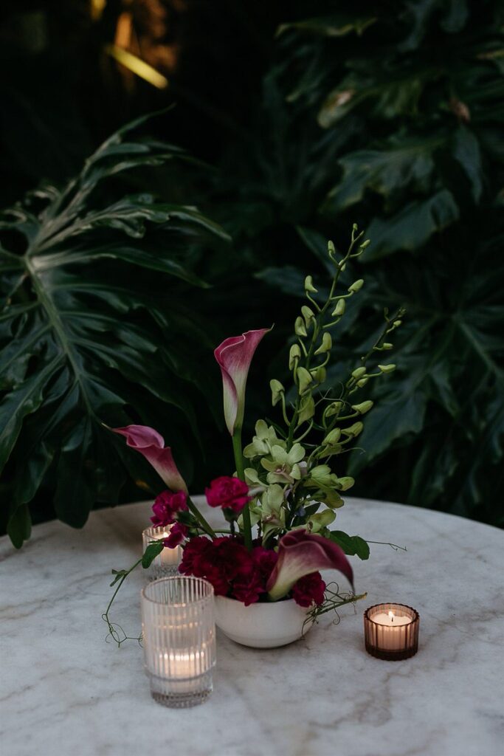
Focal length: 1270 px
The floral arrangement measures 0.34 metres across.
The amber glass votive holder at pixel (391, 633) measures 0.08 metres across.
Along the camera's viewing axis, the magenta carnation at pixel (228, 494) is 1.48 metres out.
